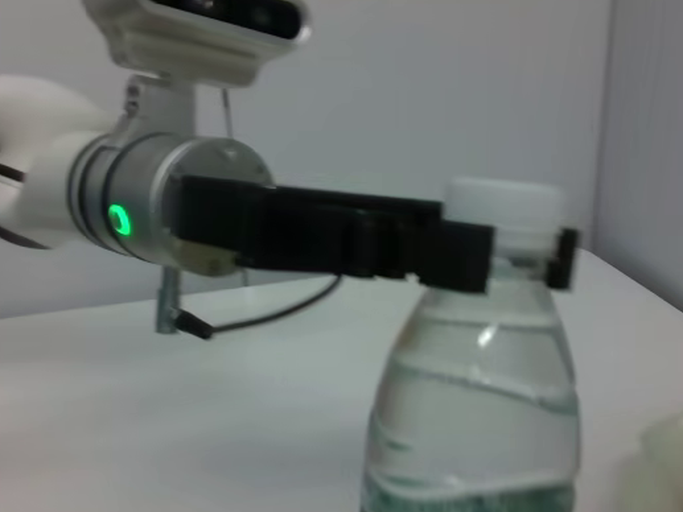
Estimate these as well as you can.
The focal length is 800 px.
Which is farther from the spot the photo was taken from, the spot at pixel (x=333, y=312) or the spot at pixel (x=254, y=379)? spot at pixel (x=333, y=312)
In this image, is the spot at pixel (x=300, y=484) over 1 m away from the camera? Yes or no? No
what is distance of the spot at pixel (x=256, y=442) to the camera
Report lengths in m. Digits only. 0.511
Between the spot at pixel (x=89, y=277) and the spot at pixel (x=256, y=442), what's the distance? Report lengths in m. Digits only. 0.309
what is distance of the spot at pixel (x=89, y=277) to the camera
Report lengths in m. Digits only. 0.743
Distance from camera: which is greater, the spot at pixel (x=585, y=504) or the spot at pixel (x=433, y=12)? spot at pixel (x=433, y=12)
